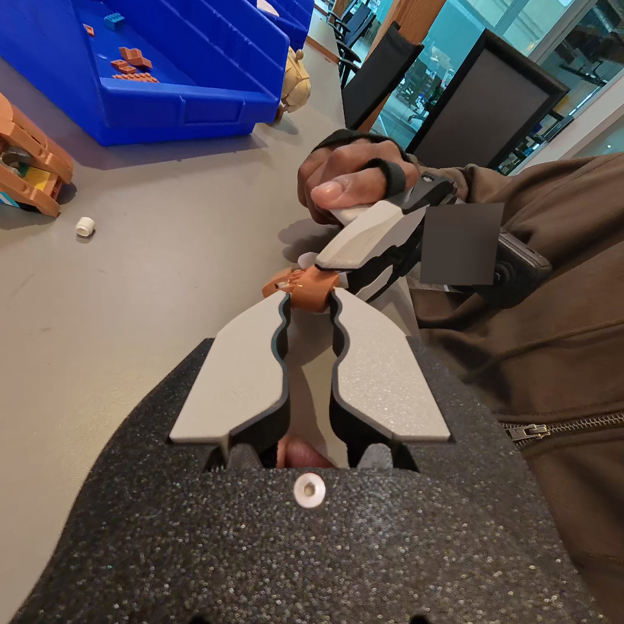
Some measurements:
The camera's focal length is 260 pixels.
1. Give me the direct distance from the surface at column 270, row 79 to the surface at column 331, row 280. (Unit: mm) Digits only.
306
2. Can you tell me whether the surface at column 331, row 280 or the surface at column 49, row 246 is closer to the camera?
surface at column 331, row 280
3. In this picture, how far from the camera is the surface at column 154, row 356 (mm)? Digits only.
146
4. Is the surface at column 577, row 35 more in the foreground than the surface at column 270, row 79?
No.
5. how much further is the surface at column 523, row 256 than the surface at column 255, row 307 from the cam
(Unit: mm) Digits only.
70
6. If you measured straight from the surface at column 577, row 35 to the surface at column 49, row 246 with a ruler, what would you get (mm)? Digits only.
5762
